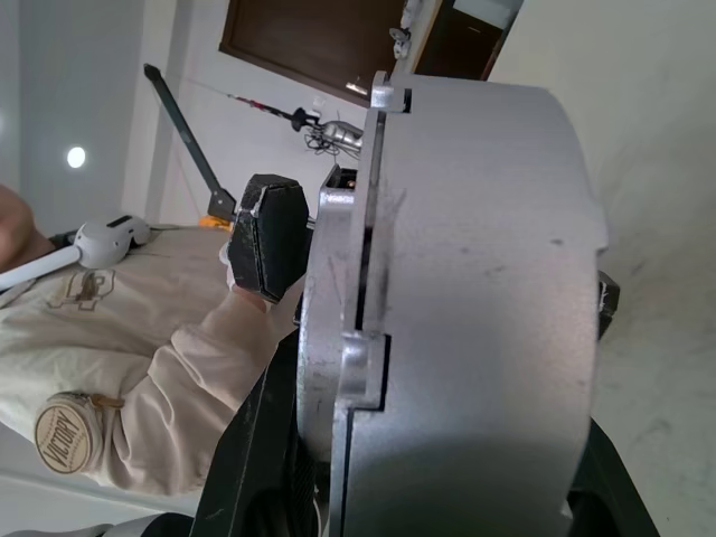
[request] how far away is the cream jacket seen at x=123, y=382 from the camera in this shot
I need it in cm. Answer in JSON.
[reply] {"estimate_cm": 54.7}
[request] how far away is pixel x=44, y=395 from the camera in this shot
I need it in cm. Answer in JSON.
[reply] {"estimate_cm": 53.1}
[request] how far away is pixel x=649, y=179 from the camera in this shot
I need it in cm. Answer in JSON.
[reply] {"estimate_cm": 22.5}
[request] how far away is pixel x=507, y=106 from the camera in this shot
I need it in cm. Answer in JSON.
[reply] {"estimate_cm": 6.6}
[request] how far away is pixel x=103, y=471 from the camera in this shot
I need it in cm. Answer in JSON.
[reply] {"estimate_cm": 50.7}
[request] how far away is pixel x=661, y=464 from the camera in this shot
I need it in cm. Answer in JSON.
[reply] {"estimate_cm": 16.9}
